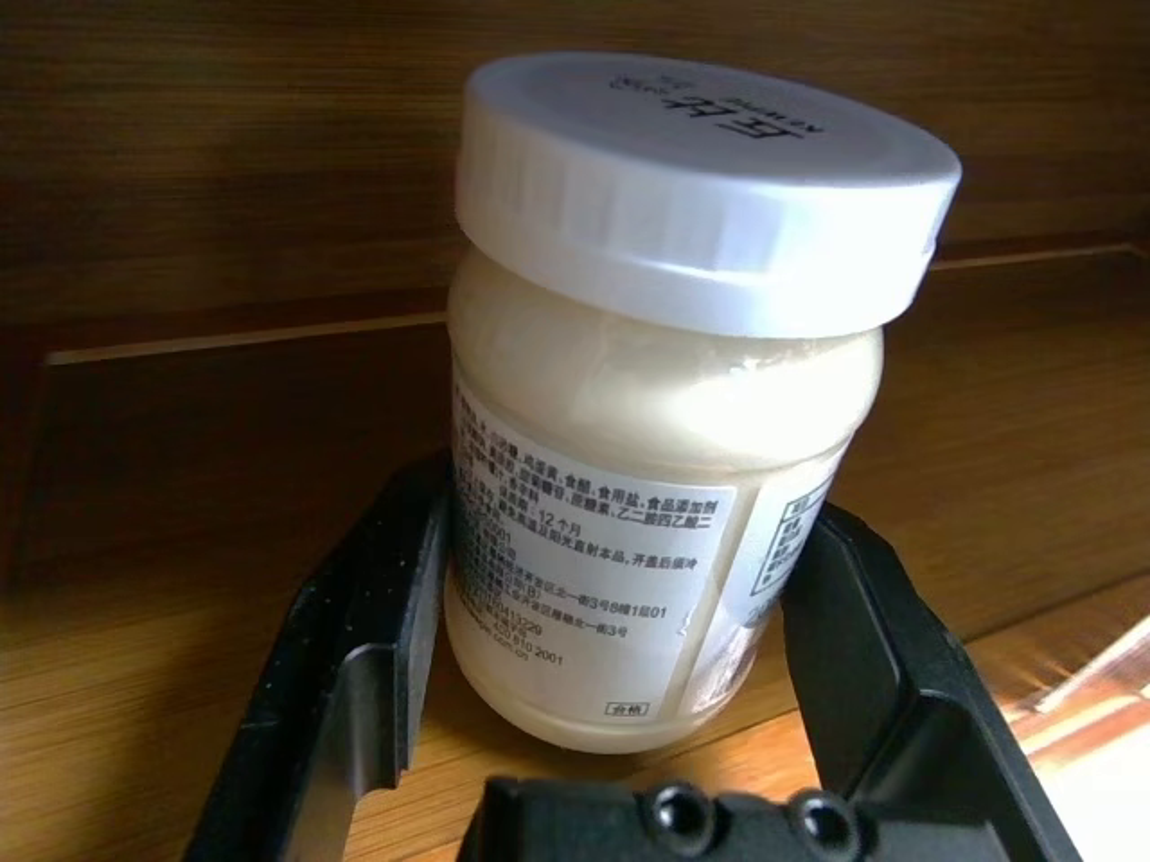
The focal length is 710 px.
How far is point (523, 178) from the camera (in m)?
0.06
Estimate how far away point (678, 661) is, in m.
0.09
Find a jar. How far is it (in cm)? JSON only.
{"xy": [701, 237], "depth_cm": 5.9}
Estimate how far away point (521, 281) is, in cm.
7.0
